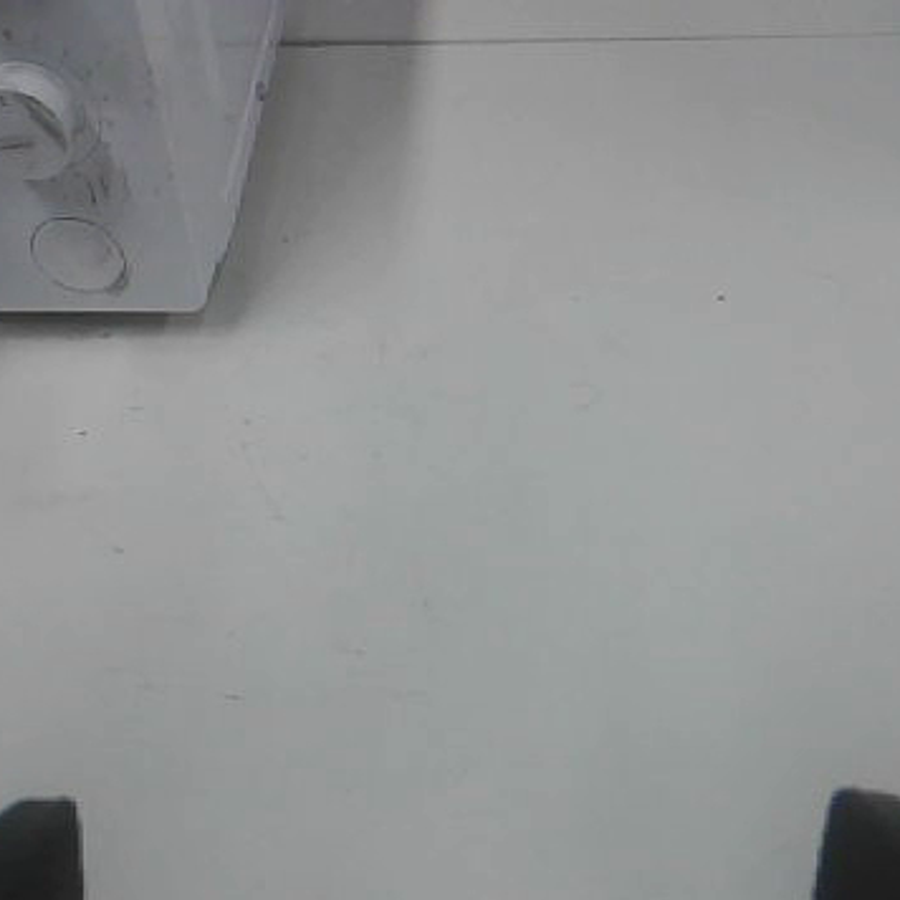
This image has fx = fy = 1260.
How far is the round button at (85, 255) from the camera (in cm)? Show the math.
True size ≈ 3.5 cm
Endpoints: (34, 255), (122, 255)
Size in pixels = 122 − 34 = 88 px
Distance from the camera = focal length × true size / size in pixels = 1260 × 3.5 / 88 = 50.1 cm
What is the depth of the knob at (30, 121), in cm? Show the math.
True size ≈ 3.6 cm
Endpoints: (1, 158), (64, 79)
Size in pixels = √((64 − 1)² + (158 − 79)²) = 101 px
Distance from the camera = focal length × true size / size in pixels = 1260 × 3.6 / 101 = 44.9 cm
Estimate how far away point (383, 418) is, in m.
0.50
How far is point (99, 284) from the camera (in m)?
0.52
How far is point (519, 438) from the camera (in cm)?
49.3
